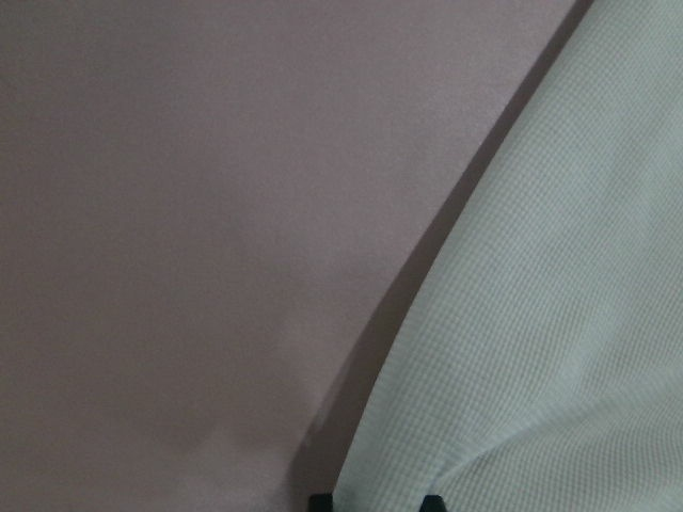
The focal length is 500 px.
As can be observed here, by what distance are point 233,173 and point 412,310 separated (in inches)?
2.92

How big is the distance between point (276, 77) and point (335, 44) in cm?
2.3

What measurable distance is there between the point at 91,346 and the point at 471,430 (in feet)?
0.39

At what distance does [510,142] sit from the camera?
17.9cm

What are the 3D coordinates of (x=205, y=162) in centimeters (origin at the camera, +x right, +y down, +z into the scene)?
(-4.2, -3.0, 15.3)

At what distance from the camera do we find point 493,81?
0.18 metres

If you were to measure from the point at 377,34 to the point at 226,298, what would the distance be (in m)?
0.10

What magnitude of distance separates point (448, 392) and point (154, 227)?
10.5cm

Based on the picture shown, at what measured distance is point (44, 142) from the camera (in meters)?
0.14

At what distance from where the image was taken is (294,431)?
0.16m

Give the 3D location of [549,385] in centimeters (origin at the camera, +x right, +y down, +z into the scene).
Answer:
(7.3, 4.5, 17.6)

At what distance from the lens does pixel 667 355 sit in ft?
0.64

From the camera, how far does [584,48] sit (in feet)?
0.61

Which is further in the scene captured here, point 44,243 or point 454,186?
point 454,186

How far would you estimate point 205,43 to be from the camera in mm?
153

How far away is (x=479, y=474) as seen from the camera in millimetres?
168

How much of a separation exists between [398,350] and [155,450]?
81mm

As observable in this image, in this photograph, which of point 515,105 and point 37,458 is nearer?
point 37,458

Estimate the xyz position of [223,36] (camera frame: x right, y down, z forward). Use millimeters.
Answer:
(-37, -69, 154)

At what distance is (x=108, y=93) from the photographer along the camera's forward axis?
14.5cm

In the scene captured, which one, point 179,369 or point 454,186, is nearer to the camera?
point 179,369
